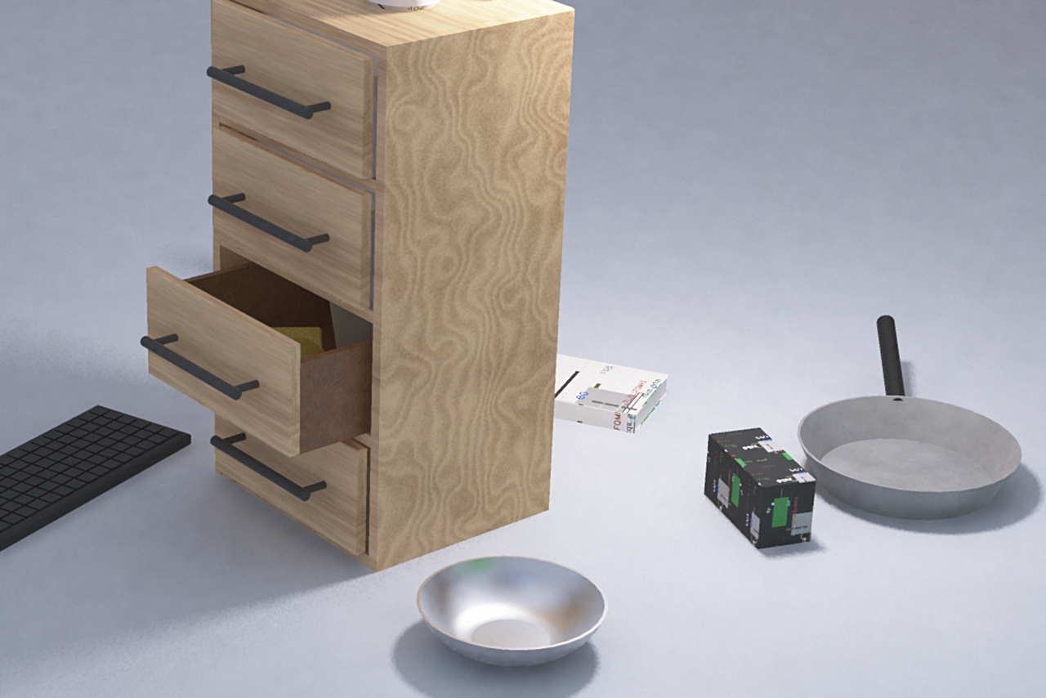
How much farther from the viewer is the spot at pixel 961,6 than the box at pixel 759,488, in feet?
Roughly 6.6 ft.
Kindly provide the distance between the box at pixel 759,488 and the pan at pixel 906,449. I need it in feet.
Roughly 1.0 ft.
Tell me: the bowl at pixel 511,609 or the pan at pixel 906,449, which is nearer the camera?
The bowl.
Give me the range from the camera to the spot at pixel 89,615. I need it in feet.
Roughly 7.6 ft.
how far away is the spot at pixel 397,131 from the camera in this shot
I need it in feet.
Roughly 7.4 ft.
